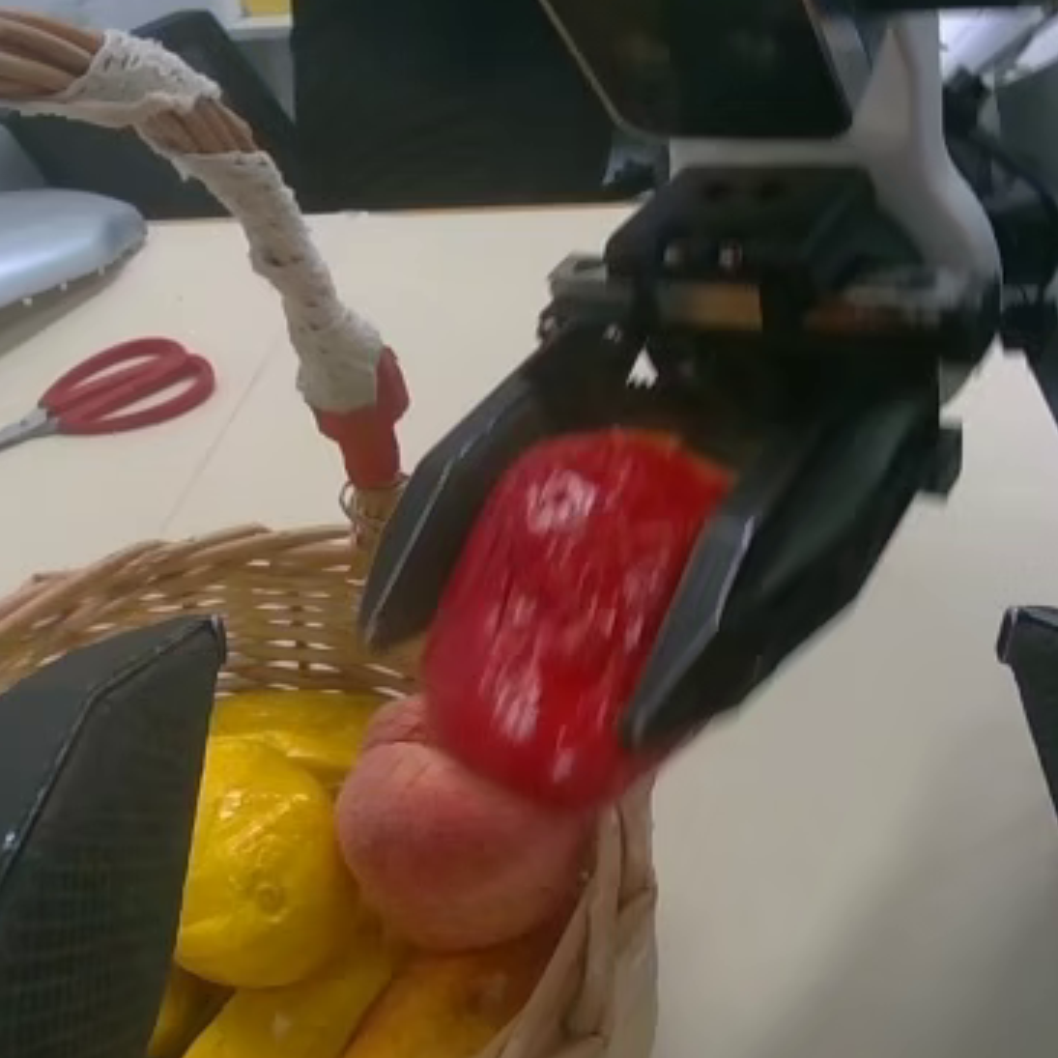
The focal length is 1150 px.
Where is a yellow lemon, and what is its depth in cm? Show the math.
Position in the image: (268, 902)
Edges: (258, 987), (292, 763)
Apparent span = sqrt((292 - 258)^2 + (987 - 763)^2) = 227 px
Real span ≈ 5.0 cm
Distance = focal length * real span / apparent span = 1150 * 5.0 / 227 = 25.3 cm
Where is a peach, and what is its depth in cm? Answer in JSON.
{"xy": [462, 865], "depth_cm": 22.4}
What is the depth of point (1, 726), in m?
0.07
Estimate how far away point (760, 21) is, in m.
0.15
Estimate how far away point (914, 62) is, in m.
0.15
